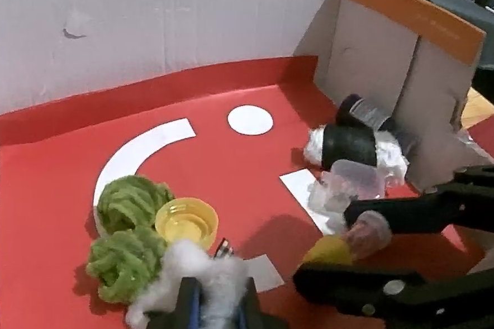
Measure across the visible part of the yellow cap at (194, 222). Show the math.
Physical size: about 3.0 cm
Endpoints: (155, 216), (217, 226)
Apparent size = sqrt((217 - 155)^2 + (226 - 216)^2) = 63 px
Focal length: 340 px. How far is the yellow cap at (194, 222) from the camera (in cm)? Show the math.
Distance from the camera = focal length * physical size / apparent size = 340 * 3.0 / 63 = 16.2 cm
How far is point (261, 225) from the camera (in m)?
0.181
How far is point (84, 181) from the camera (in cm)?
19.4
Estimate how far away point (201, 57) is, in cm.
23.0
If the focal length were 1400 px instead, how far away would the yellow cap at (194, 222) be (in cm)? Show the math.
Distance from the camera = focal length * physical size / apparent size = 1400 * 3.0 / 63 = 66.7 cm
